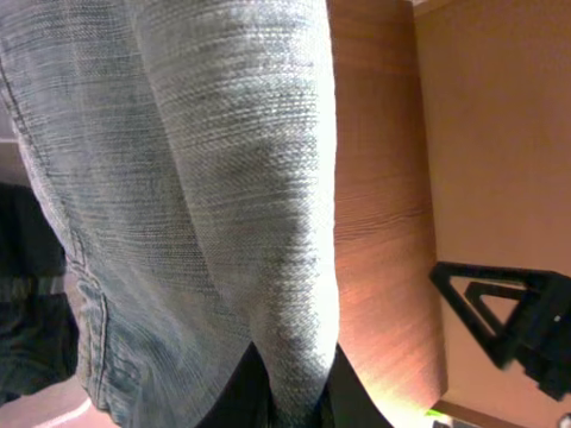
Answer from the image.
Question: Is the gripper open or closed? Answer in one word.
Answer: Closed

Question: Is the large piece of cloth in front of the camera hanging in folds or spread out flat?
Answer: It is hanging in loose folds.

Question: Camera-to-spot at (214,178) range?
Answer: 7.8 centimeters

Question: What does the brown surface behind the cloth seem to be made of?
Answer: It seems to be made of wood.

